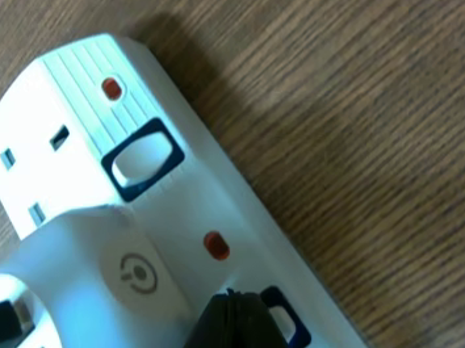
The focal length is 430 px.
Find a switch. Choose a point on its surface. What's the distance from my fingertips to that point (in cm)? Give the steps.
Where the fingertips would meet: at (235, 314), depth: about 9.5 cm
Switch: at (142, 158), depth: about 11.4 cm
Ahead = object depth - fingertip depth = 11.4 - 9.5 = 1.9 cm
Right of the fingertips: about -2.5 cm
Down from the fingertips: about -3.5 cm
Distance = sqrt(ahead^2 + right^2 + down^2) = sqrt(1.9^2 + (-2.5)^2 + (-3.5)^2) = 4.7 cm
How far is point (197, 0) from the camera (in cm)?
13.2
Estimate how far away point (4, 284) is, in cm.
8.2
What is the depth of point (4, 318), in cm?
7.8
